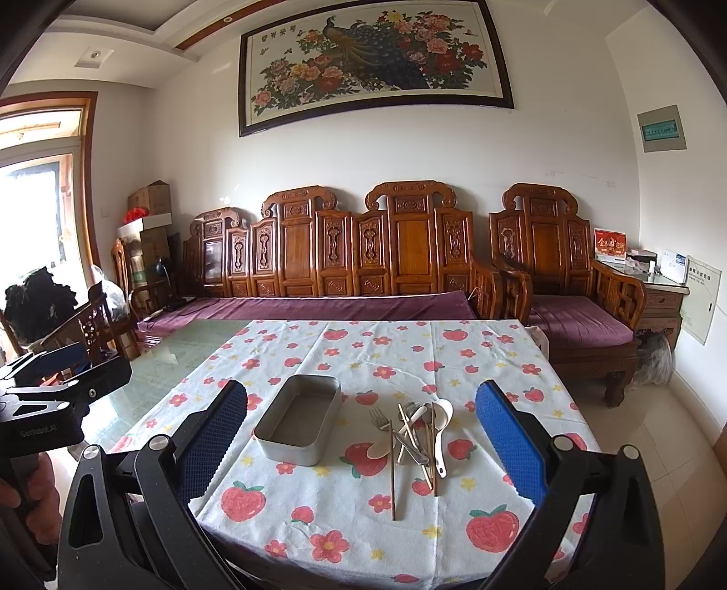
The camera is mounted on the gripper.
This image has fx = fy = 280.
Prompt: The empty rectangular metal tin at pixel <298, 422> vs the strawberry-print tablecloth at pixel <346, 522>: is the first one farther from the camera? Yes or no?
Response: yes

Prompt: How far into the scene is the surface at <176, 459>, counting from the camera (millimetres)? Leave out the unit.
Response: 61

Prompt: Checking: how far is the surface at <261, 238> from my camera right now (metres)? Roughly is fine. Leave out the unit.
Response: 1.73

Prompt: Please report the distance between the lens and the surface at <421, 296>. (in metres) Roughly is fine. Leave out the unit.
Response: 1.49

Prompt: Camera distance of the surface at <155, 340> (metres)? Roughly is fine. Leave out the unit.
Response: 1.43

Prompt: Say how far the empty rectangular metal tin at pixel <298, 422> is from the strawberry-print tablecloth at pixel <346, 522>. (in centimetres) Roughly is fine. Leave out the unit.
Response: 25

